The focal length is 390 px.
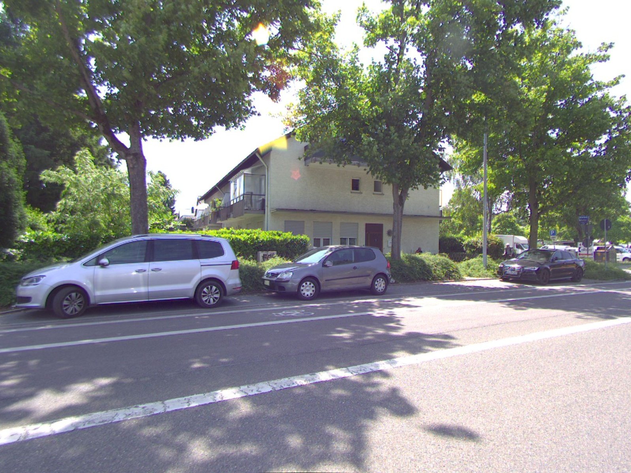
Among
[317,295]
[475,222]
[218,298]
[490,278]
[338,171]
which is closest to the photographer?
[218,298]

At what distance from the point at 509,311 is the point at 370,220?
16.5 metres

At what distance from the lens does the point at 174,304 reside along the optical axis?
9297 millimetres

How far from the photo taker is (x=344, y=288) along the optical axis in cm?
1275

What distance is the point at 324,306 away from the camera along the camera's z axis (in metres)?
9.24

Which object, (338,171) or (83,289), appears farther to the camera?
(338,171)

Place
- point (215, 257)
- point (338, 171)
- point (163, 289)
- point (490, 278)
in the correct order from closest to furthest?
1. point (163, 289)
2. point (215, 257)
3. point (490, 278)
4. point (338, 171)

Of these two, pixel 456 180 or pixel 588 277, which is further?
pixel 456 180

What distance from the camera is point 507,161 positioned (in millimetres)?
20156

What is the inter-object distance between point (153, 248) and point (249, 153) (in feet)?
52.9

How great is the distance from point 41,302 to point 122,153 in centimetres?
507

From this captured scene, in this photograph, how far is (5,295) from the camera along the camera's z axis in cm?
879

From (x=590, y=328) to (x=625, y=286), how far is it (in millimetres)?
9934

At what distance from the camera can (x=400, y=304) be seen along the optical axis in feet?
31.5

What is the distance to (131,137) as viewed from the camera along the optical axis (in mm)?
11381

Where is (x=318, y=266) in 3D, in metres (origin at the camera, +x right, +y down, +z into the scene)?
(0.07, 0.81, 10.90)

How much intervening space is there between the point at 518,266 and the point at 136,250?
1495cm

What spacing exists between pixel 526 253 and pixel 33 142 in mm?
28377

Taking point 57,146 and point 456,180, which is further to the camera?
point 456,180

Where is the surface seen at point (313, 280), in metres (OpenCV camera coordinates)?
(-0.07, 1.18, 10.73)

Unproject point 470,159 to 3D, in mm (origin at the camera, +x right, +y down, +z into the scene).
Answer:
(8640, -4170, 21980)

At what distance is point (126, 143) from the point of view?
37.1 feet

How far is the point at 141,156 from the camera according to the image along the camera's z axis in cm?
1254
